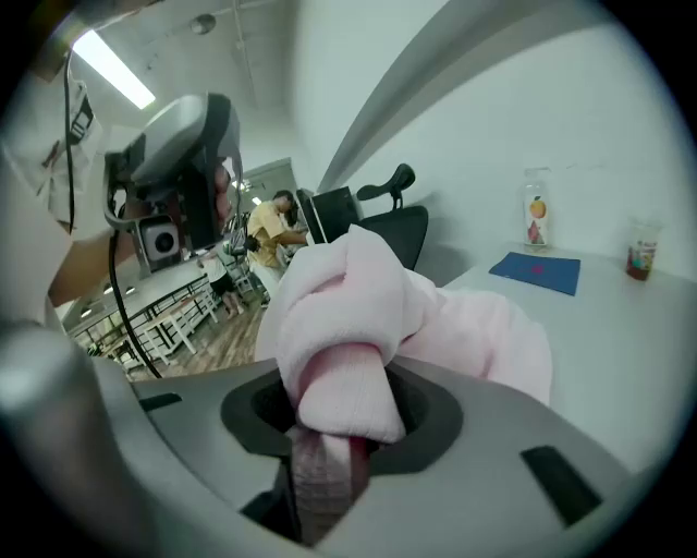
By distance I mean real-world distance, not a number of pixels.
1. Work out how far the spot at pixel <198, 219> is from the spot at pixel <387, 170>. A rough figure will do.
About 42 in.
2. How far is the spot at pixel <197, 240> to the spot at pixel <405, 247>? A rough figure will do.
About 26 in.
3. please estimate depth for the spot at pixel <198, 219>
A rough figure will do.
About 4 in.
